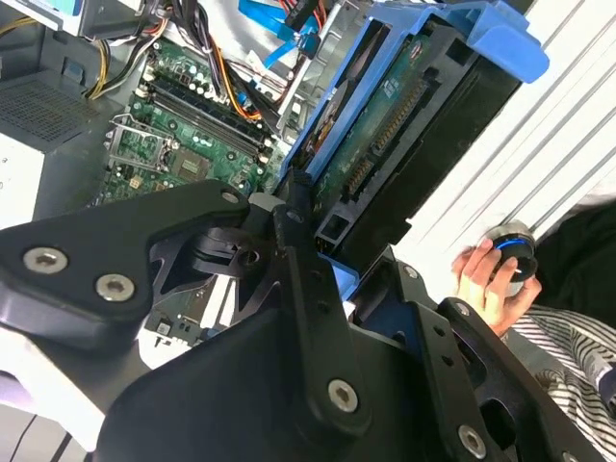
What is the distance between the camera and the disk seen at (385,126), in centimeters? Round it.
11 centimeters
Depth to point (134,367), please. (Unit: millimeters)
69 millimeters
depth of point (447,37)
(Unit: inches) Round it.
4 inches
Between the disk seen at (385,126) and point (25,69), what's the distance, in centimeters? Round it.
45 centimeters
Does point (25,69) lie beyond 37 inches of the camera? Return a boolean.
false
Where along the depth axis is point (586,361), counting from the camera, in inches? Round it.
28 inches
